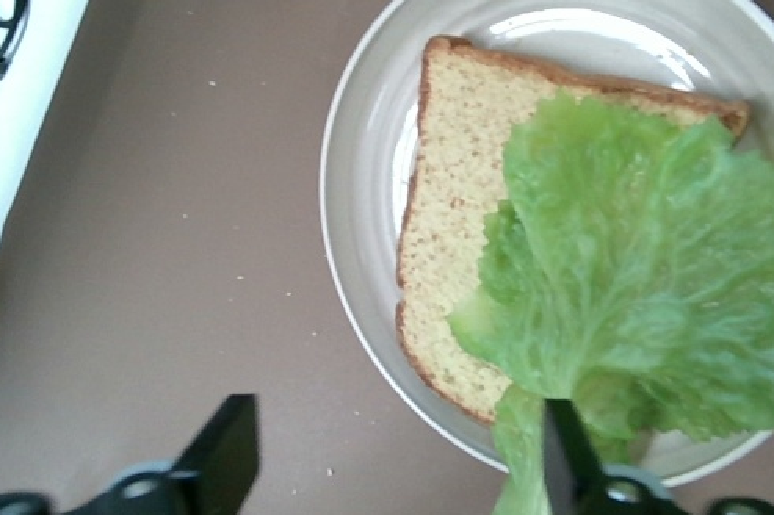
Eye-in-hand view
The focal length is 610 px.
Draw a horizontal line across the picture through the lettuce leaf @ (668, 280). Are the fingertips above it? no
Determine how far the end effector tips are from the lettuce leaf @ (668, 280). 8.5 cm
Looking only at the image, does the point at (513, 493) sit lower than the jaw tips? yes
